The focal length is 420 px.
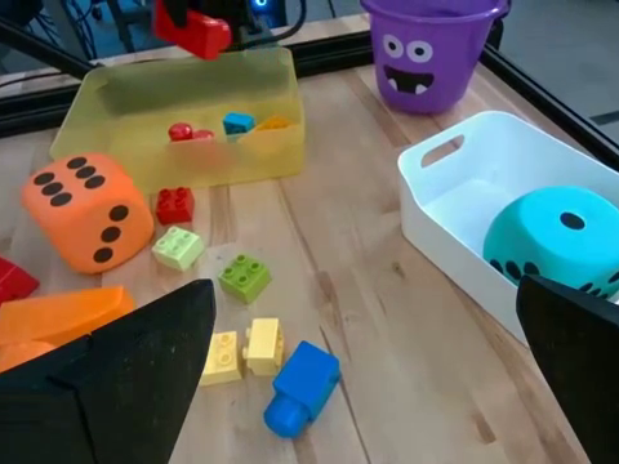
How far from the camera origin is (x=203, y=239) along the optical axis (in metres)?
0.42

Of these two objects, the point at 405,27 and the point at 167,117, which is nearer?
the point at 405,27

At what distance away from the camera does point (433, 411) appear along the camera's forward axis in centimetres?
29.3

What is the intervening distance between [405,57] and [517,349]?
328mm

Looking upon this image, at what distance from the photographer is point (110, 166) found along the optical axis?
1.242 feet

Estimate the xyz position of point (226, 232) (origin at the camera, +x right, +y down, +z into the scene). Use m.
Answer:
(-0.082, 0.000, 0.424)

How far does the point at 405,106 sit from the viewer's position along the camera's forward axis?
520 mm

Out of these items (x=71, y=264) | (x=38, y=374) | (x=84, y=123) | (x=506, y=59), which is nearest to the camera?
(x=38, y=374)

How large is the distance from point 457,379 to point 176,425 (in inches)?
10.49

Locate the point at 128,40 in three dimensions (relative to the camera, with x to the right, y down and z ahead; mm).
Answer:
(-1115, -1185, 2649)

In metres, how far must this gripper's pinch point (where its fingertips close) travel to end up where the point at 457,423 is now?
0.23

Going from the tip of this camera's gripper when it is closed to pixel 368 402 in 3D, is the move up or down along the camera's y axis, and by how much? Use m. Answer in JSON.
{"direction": "down", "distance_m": 0.106}

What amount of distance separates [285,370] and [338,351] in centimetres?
5.5

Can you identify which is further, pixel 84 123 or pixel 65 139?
pixel 84 123

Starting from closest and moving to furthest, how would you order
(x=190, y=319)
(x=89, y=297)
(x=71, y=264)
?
1. (x=190, y=319)
2. (x=89, y=297)
3. (x=71, y=264)

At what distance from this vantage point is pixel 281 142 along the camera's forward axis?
1.429 feet

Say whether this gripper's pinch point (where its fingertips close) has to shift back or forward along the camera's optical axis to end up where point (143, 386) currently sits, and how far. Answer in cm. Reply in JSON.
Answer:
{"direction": "back", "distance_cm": 3.2}

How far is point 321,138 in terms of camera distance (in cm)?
51.7

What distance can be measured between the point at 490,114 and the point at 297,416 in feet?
1.04

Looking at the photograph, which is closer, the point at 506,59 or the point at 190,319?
the point at 190,319

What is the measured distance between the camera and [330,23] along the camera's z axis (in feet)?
2.36

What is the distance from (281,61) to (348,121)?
119 mm

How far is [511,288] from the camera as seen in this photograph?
28.8 centimetres

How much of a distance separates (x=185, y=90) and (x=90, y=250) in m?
0.28

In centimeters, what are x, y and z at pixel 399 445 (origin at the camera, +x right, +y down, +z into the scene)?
(6.1, 14.4, 28.0)

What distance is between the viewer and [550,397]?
290 millimetres

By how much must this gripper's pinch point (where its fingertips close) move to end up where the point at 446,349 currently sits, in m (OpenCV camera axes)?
(0.089, 0.074, 0.213)
